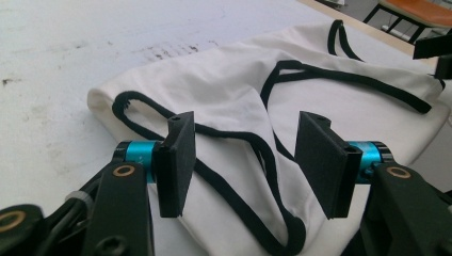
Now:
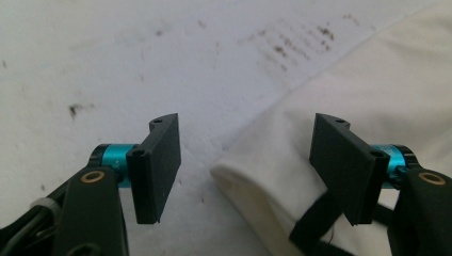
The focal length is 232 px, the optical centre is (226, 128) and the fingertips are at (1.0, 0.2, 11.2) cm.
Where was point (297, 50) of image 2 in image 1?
[171, 56]
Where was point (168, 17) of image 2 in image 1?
[88, 39]
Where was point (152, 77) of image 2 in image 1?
[67, 67]
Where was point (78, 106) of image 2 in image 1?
[9, 79]
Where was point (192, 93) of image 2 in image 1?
[93, 75]
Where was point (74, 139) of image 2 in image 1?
[2, 95]
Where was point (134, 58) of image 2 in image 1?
[57, 58]
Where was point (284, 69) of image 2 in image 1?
[158, 64]
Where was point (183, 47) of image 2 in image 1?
[94, 54]
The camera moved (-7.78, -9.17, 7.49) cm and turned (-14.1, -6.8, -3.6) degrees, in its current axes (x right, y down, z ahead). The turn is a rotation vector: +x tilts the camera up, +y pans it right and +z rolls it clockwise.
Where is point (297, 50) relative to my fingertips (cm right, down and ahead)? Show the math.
Match in image 1: (171, 56)
Lens distortion: small
With the camera's turn undone = (171, 56) rotated by (14.1, 6.8, 3.6) degrees = (202, -14)
Disparity in x = 202 - 297 = -95 px
Pixels from centre = 202 - 226 = -24 px
Depth = (focal length · move right - pixels from centre · move ahead) / disparity = (232 · (-7.78) - (-24) · 7.49) / (-95) = (-1804.96 - (-179.76)) / (-95) = -1625.2 / (-95) = 17.1 cm
Right of the camera = (x - centre x) · depth / focal length = (297 - 226) · 17.1 / 232 = 5.2 cm
Down from the camera = (y - centre y) · depth / focal length = (50 - 128) · 17.1 / 232 = -5.7 cm
Offset = (right, down, depth) - fingertips = (5.2, -5.7, 17.1) - (1.0, 0.2, 11.2) = (4.2, -5.9, 5.9) cm
Would the fingertips close on that exact spot? no
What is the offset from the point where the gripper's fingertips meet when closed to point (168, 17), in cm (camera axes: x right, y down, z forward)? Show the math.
Match in image 1: (88, 39)
Lens distortion: small
With the camera's turn undone = (88, 39) rotated by (14.1, 6.8, 3.6) degrees = (115, -35)
Disparity in x = 115 - 168 = -53 px
Pixels from centre = 115 - 226 = -111 px
Depth = (focal length · move right - pixels from centre · move ahead) / disparity = (232 · (-7.78) - (-111) · 7.49) / (-53) = (-1804.96 - (-831.39)) / (-53) = -973.57 / (-53) = 18.4 cm
Right of the camera = (x - centre x) · depth / focal length = (168 - 226) · 18.4 / 232 = -4.6 cm
Down from the camera = (y - centre y) · depth / focal length = (17 - 128) · 18.4 / 232 = -8.8 cm
Offset = (right, down, depth) - fingertips = (-4.6, -8.8, 18.4) - (1.0, 0.2, 11.2) = (-5.6, -9.0, 7.2) cm
Would the fingertips close on that exact spot? no
